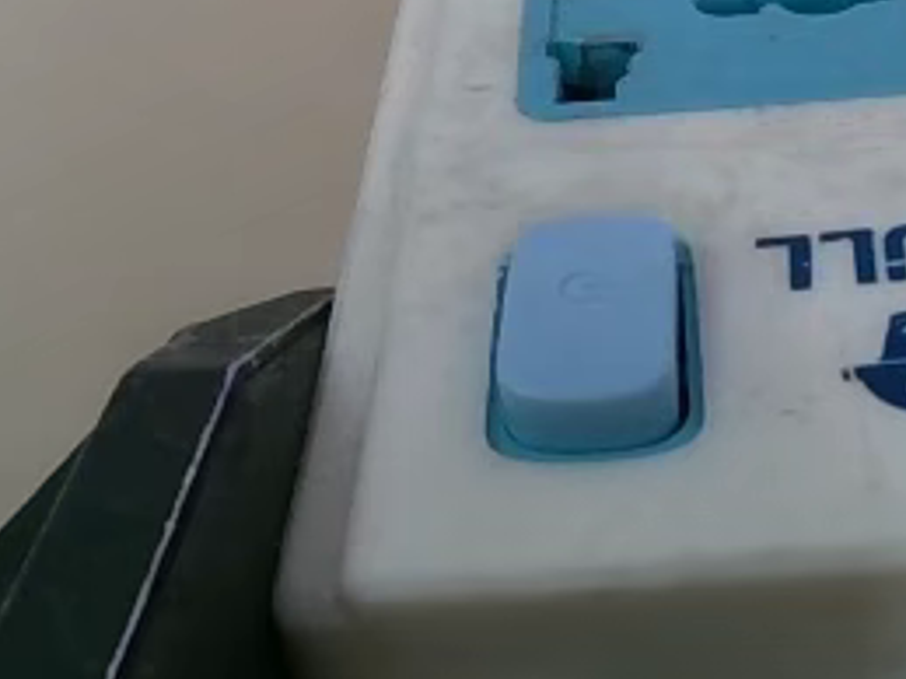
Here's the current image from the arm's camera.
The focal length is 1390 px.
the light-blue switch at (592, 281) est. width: 0.4 in.
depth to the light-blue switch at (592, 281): 3.3 in.
